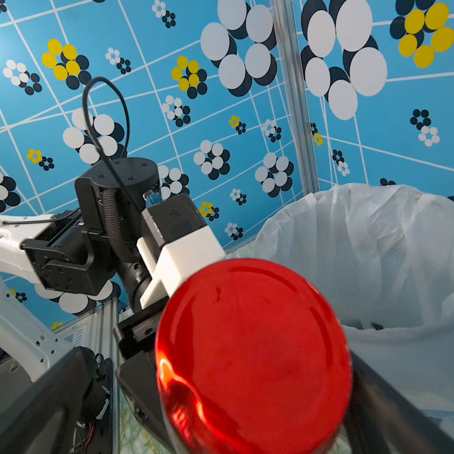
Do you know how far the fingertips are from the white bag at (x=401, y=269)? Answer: 390mm.
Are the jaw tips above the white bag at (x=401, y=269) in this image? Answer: No.
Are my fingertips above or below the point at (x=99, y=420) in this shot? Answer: Above.
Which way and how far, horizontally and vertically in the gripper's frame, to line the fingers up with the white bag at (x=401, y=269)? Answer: Right by 276mm, then down by 141mm.
